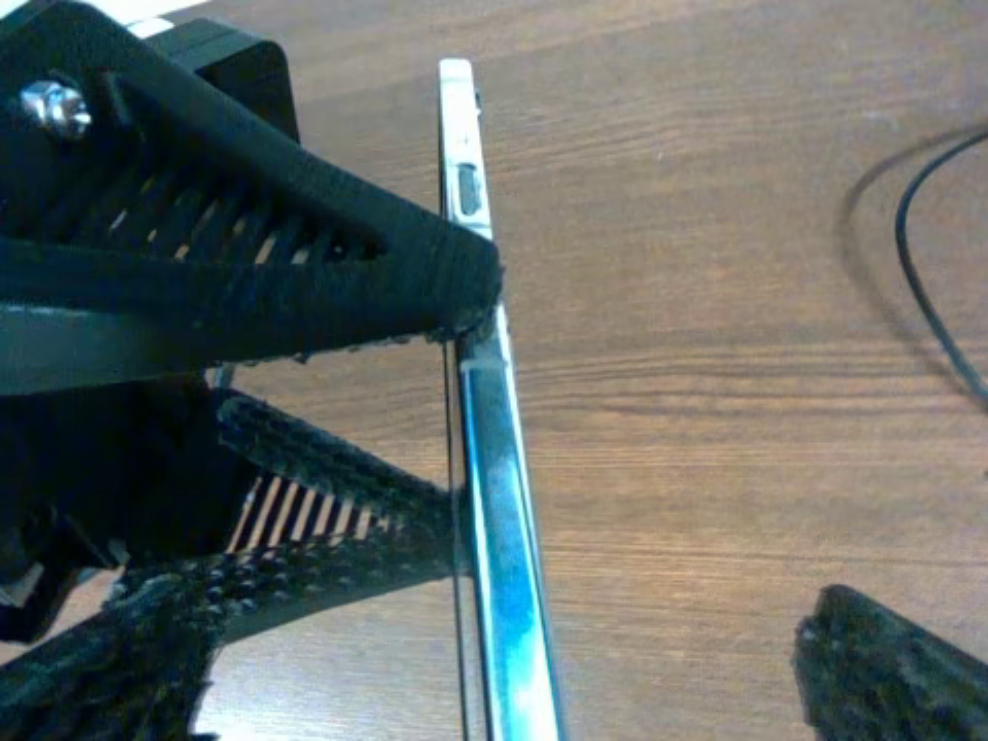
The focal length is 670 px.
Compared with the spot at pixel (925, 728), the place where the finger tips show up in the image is higher.
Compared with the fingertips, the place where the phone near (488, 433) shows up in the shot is higher.
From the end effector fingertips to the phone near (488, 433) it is 0.03 m.
